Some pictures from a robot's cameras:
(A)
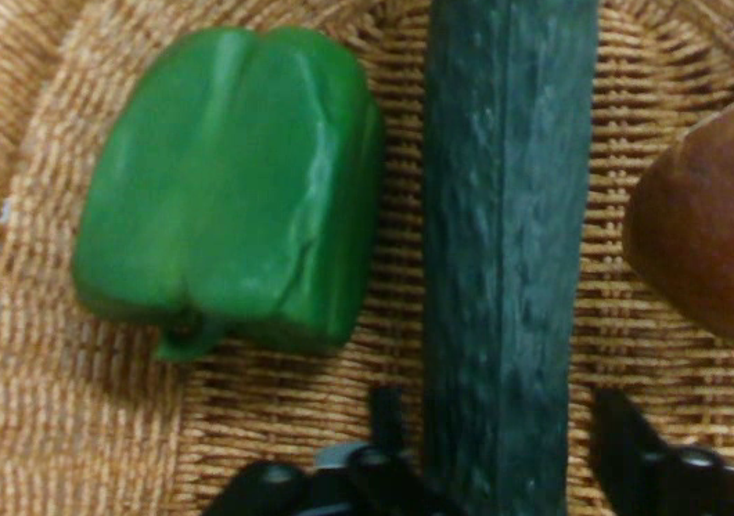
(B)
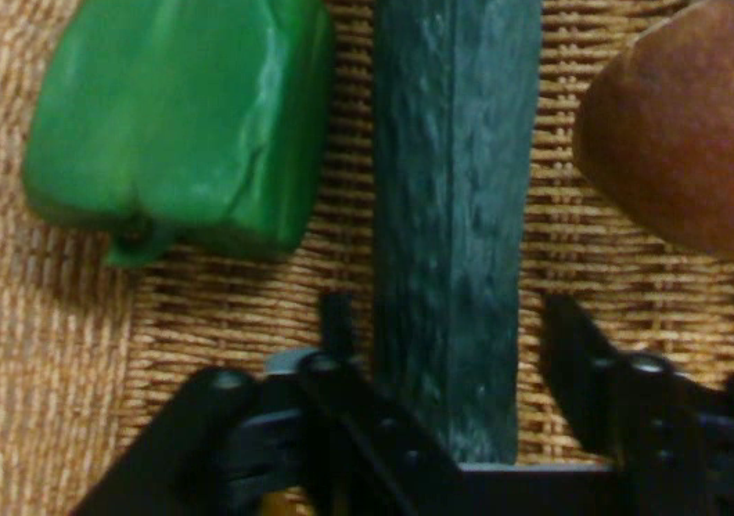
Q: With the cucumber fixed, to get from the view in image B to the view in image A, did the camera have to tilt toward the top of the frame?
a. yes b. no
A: a.
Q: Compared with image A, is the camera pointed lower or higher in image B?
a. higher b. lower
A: b.
